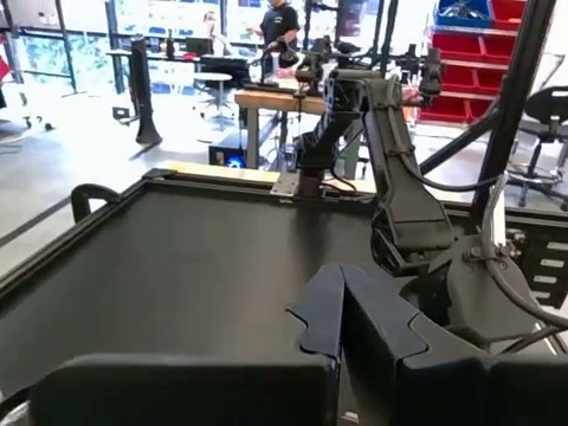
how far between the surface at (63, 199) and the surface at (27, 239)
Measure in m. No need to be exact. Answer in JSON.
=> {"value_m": 0.52}
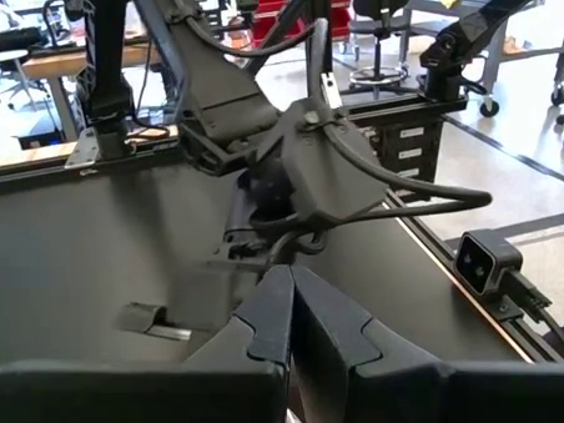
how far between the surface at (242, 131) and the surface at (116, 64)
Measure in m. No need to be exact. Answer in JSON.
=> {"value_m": 0.35}
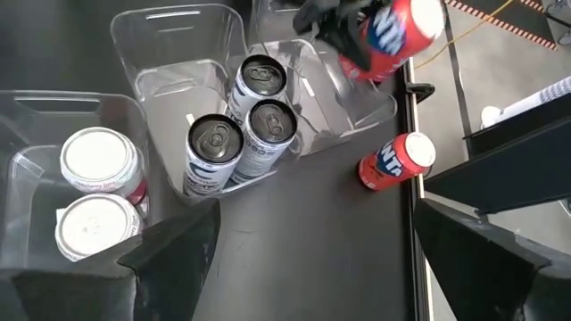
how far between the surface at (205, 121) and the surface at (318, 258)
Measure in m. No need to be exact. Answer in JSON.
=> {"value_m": 0.28}
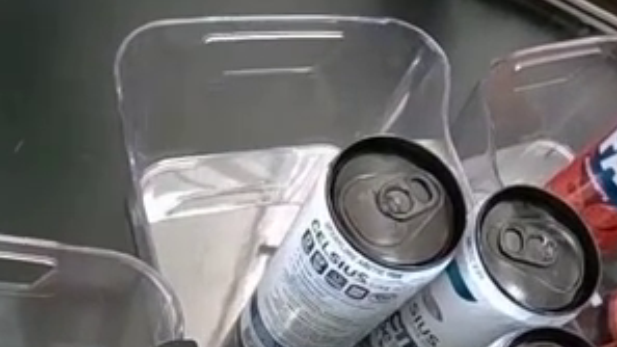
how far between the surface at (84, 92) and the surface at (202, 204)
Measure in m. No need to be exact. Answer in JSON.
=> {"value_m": 0.10}
